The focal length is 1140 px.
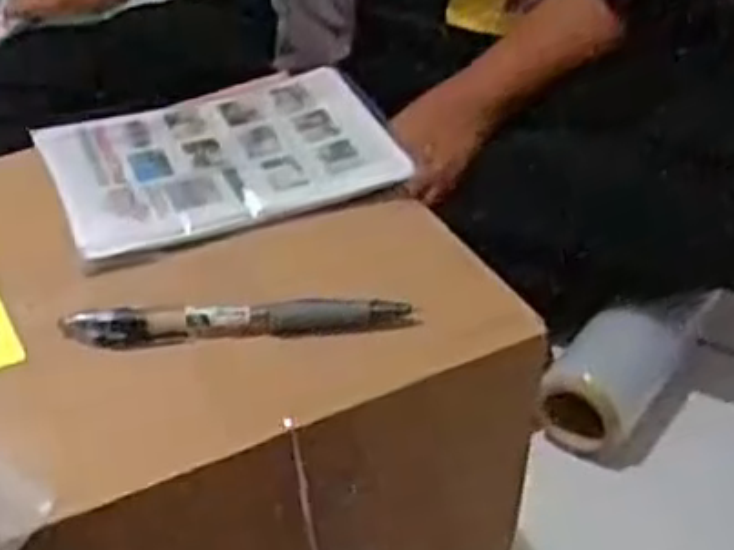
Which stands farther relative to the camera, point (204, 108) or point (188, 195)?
point (204, 108)

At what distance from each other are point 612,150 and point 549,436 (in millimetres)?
231

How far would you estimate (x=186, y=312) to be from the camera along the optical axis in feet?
1.47

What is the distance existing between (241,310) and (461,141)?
0.51 m

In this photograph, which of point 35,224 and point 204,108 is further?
point 204,108

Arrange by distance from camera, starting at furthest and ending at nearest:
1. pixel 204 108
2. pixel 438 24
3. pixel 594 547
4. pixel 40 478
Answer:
pixel 438 24 → pixel 594 547 → pixel 204 108 → pixel 40 478

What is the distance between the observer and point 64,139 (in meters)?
0.54

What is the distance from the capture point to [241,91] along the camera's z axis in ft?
1.92

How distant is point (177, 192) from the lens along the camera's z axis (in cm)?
50.6

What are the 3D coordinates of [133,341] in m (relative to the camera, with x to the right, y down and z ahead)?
(-0.092, 0.026, 0.445)

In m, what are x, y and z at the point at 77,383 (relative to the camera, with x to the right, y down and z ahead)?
(-0.111, 0.041, 0.429)

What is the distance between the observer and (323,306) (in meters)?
0.45

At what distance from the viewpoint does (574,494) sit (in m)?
0.85

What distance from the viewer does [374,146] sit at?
0.53 m

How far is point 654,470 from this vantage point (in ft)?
2.75

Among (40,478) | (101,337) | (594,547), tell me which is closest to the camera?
(40,478)

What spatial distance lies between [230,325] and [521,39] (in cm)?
56.8

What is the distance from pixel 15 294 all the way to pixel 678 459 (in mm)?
538

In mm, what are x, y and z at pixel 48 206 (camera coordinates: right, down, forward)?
(-143, -31, 502)

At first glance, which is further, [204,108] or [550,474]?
[550,474]

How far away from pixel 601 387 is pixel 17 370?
1.621 ft

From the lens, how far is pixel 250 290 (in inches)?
17.97

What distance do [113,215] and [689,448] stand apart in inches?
20.03
